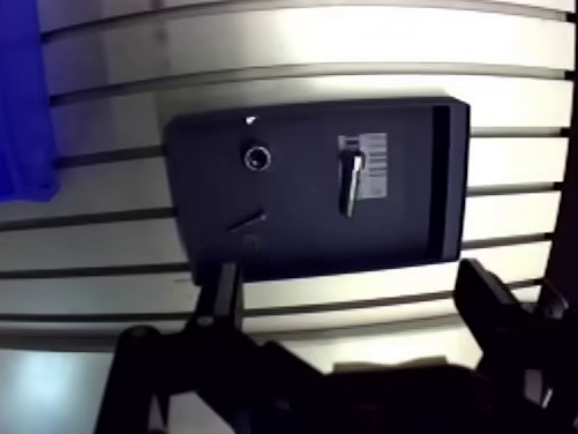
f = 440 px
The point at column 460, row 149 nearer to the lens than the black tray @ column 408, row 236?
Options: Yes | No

Yes

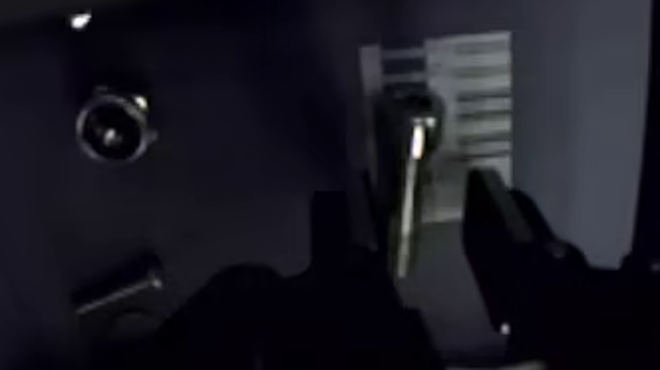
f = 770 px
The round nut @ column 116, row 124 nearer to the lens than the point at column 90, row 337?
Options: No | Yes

Yes

